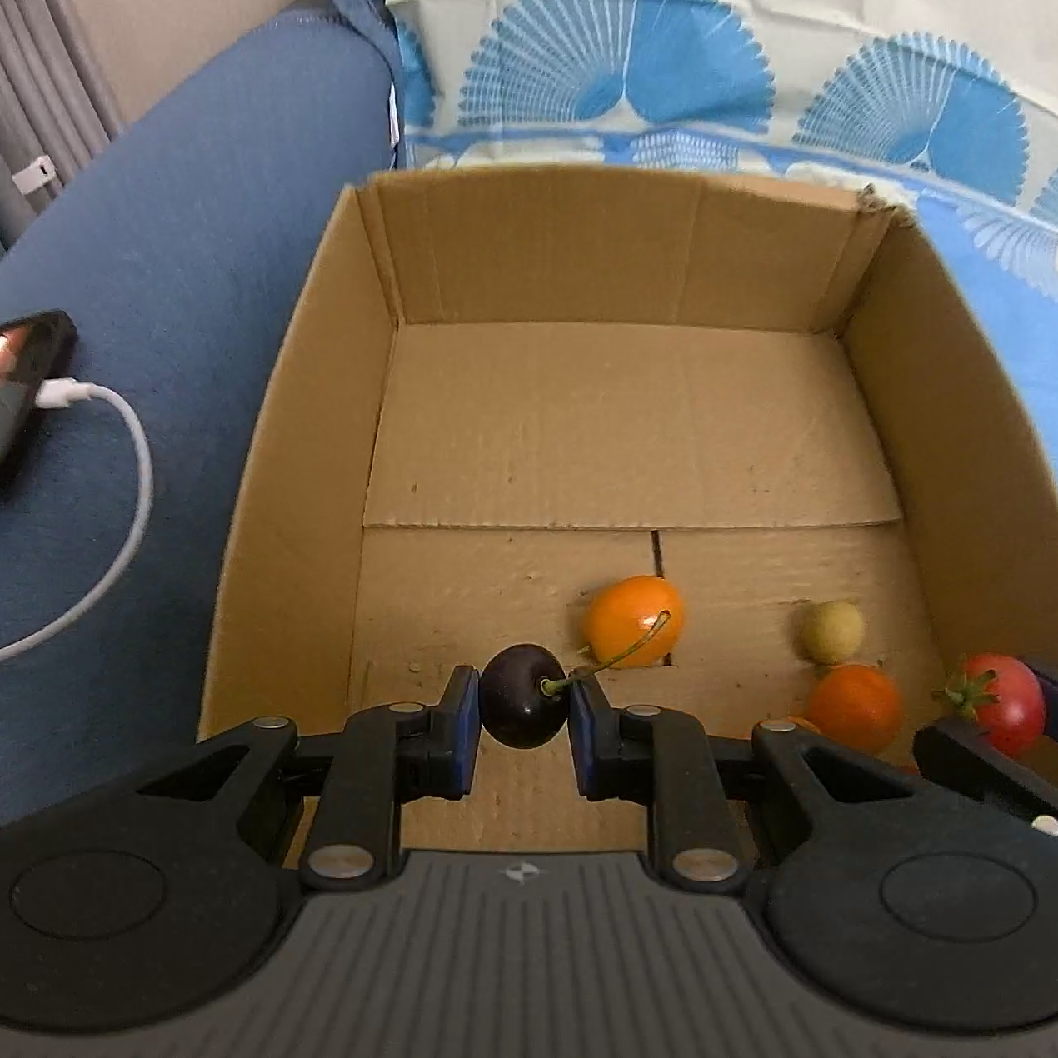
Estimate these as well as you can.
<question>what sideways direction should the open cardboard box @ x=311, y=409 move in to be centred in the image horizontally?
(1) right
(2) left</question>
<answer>1</answer>
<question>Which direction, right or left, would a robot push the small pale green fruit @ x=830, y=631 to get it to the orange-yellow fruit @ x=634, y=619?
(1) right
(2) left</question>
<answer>2</answer>
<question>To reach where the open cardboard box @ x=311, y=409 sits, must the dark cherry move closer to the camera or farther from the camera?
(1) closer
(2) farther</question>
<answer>2</answer>
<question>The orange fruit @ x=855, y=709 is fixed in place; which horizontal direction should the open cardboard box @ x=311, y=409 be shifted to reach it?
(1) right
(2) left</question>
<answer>1</answer>
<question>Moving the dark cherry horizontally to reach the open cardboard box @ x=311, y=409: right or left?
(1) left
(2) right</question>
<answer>1</answer>
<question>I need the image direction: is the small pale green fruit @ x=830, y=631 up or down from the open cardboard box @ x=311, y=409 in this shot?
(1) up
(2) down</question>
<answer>2</answer>
